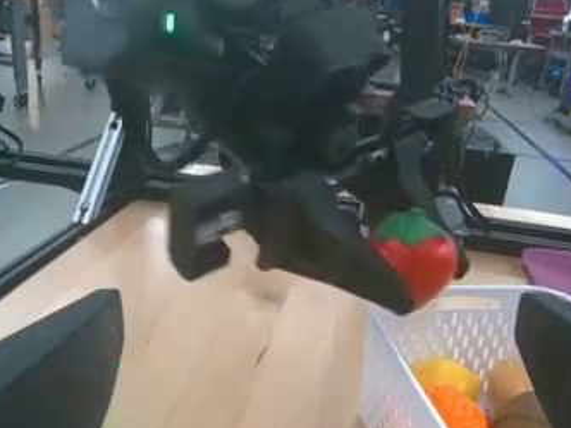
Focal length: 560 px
The point at (291, 47) closer than the point at (150, 324)?
Answer: yes
I need to know which of the point at (219, 231) and the point at (513, 55) is farther from the camera.
Answer: the point at (513, 55)
From where this photo was taken, how far away is the point at (191, 33)? (in centimetres)
Answer: 28.7 centimeters
Can you tell how far the point at (312, 98) is from the camera? (in centimetres)
Answer: 29.5 centimeters
i need the depth for the point at (489, 227)
(in centimetres)
Answer: 68.4 centimeters
